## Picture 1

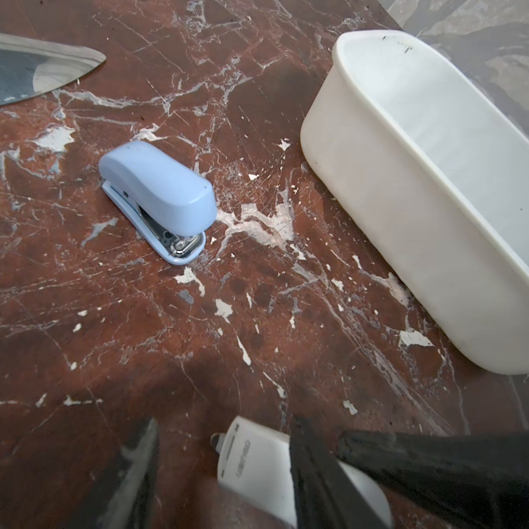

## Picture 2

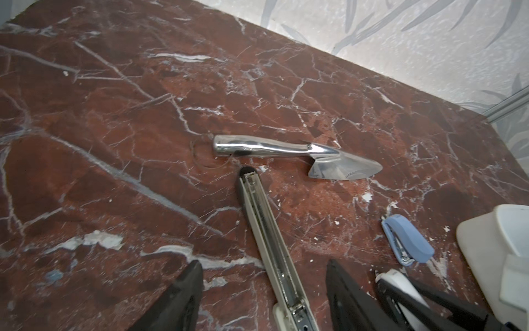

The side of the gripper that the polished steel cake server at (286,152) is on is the right.
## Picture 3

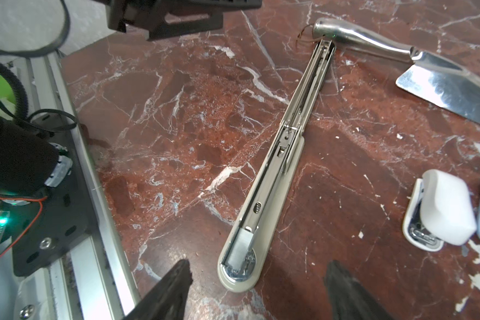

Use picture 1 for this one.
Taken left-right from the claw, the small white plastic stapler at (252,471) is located 1 cm to the right.
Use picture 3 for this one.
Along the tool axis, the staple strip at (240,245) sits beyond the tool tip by 4 cm.
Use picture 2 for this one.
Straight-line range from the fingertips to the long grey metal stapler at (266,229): 10 cm.
